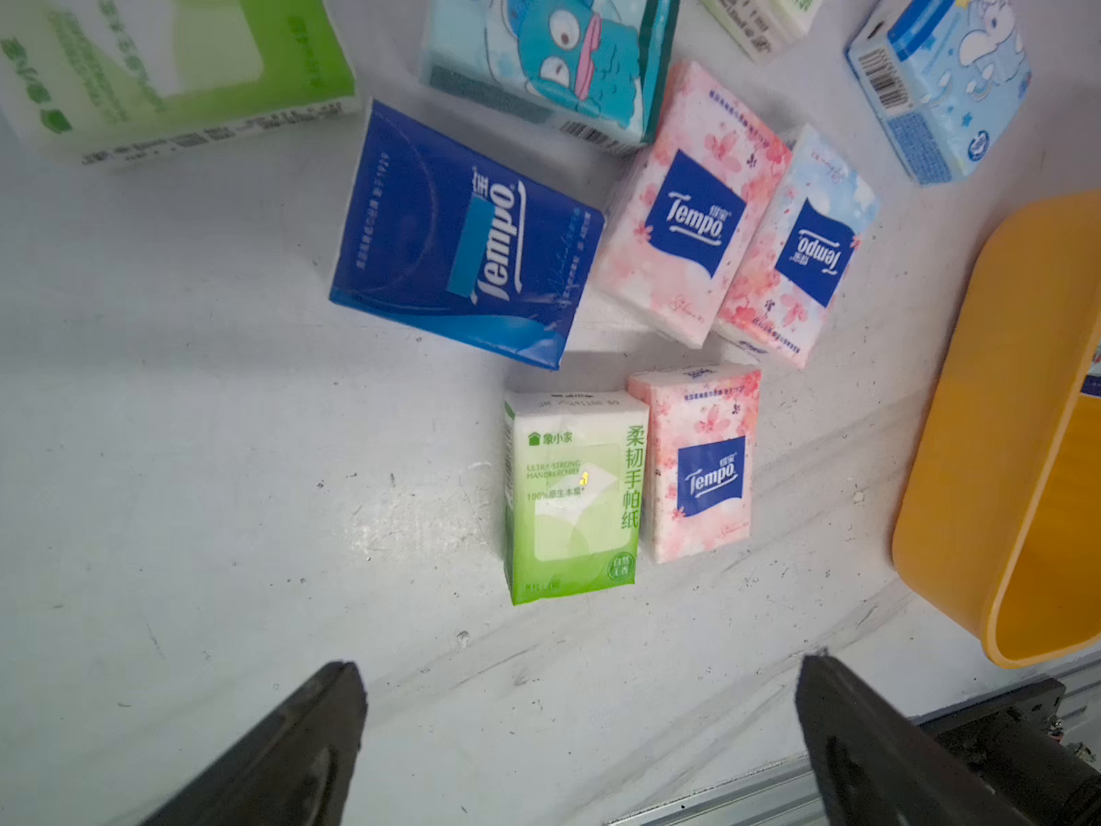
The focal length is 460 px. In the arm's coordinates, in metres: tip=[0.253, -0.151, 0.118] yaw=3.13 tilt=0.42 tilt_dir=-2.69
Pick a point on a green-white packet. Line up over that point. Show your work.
Green-white packet: pixel (574, 434)
Where the gripper would land: (465, 477)
Gap right in the image ≈ 0.033 m
Gap up in the image ≈ 0.023 m
Image right, in the arm's axes = (cos(yaw), sin(yaw)) = (cos(3.13), sin(3.13)) = (-1.000, 0.012)
Image up, in the arm's axes = (-sin(yaw), cos(yaw)) = (-0.012, -1.000)
Move = gap right × image right + gap up × image up = 0.033 × (-1.000, 0.012) + 0.023 × (-0.012, -1.000) = (-0.033, -0.023) m
Goal = tip + move = (0.253, -0.151) + (-0.033, -0.023) = (0.220, -0.174) m
Distance to move = √((-0.033)² + (-0.023)²) = 0.040 m
Lined up before the move (within 0.02 m)? 0.040 ≥ 0.02, so no
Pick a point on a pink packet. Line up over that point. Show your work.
Pink packet: pixel (702, 182)
Where the gripper would land: (465, 477)
Gap right in the image ≈ 0.076 m
Gap up in the image ≈ 0.101 m
Image right, in the arm's axes = (cos(yaw), sin(yaw)) = (cos(3.13), sin(3.13)) = (-1.000, 0.012)
Image up, in the arm's axes = (-sin(yaw), cos(yaw)) = (-0.012, -1.000)
Move = gap right × image right + gap up × image up = 0.076 × (-1.000, 0.012) + 0.101 × (-0.012, -1.000) = (-0.077, -0.100) m
Goal = tip + move = (0.253, -0.151) + (-0.077, -0.100) = (0.176, -0.251) m
Distance to move = √((-0.077)² + (-0.100)²) = 0.126 m
Lined up before the move (within 0.02 m)? 0.126 ≥ 0.02, so no
